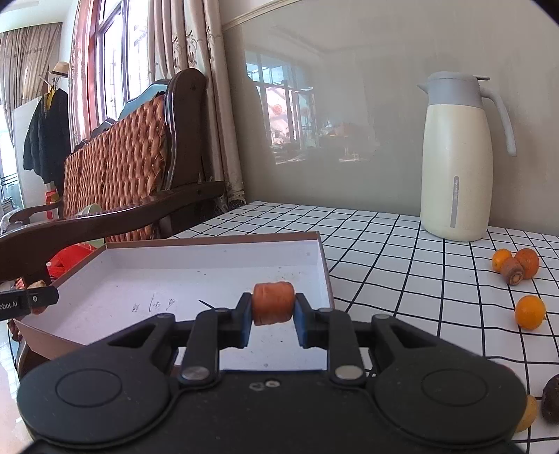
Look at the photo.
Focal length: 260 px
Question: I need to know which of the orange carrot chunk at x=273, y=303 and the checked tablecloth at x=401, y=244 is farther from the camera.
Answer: The checked tablecloth

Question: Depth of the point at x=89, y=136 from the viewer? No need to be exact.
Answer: ~1431mm

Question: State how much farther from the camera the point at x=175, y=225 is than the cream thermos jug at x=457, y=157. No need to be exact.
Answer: ~306mm

